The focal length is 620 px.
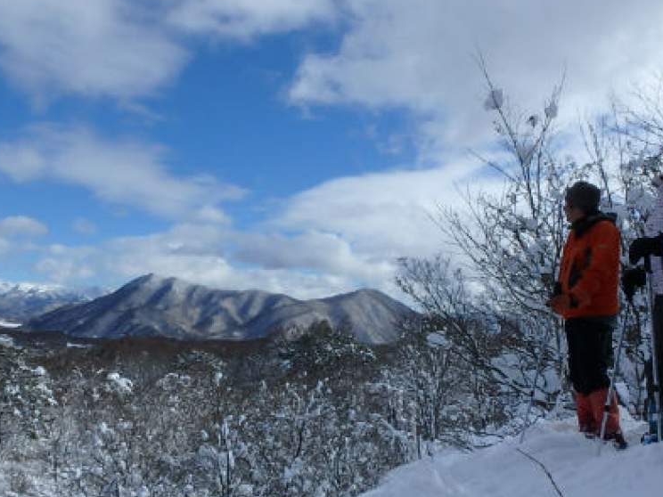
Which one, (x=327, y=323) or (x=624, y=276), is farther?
(x=327, y=323)

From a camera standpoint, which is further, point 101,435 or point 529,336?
point 101,435

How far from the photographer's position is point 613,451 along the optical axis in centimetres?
346

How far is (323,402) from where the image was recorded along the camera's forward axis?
21613 mm

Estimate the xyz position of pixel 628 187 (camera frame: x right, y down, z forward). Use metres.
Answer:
(3.04, -0.63, 6.26)

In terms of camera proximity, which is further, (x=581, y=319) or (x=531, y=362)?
(x=531, y=362)

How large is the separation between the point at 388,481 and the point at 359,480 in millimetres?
17213

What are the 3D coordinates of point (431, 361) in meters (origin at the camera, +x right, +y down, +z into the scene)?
(2.64, 2.95, 16.32)

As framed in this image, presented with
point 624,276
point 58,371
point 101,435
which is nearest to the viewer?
point 624,276

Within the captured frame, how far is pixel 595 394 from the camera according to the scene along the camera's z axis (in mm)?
3823

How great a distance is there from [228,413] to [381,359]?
20026mm

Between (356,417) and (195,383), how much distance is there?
376 inches

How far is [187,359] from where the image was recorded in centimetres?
4073

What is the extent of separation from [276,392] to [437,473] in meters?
22.8

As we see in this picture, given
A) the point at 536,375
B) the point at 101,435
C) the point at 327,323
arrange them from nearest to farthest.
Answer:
the point at 536,375, the point at 101,435, the point at 327,323

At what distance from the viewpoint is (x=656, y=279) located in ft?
11.5

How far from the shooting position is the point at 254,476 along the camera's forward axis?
1773 cm

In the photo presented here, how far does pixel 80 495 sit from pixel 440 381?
940 cm

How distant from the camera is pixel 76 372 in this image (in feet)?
117

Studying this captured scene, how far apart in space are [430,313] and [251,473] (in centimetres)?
1168

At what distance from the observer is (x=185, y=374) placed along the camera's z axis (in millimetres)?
33406

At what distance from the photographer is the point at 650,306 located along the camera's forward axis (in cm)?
348

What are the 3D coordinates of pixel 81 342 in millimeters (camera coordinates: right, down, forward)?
(-26458, 9952, 67510)
